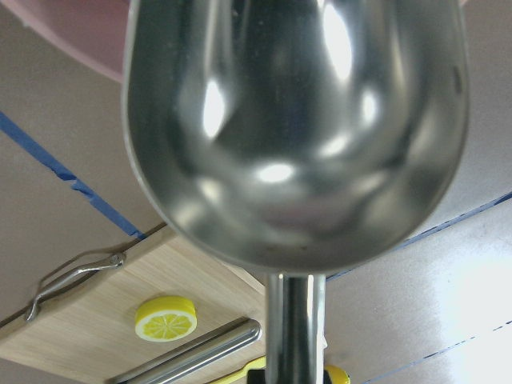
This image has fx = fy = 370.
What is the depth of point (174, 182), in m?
0.118
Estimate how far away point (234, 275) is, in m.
0.361
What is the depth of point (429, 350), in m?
0.666
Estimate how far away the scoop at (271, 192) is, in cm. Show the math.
Physical size ~ 9.8 cm
Endpoints: (146, 192), (443, 192)
Size in pixels = 443 - 146 = 297 px
Depth = focal length * physical size / size in pixels = 370 * 9.8 / 297 = 12.2 cm
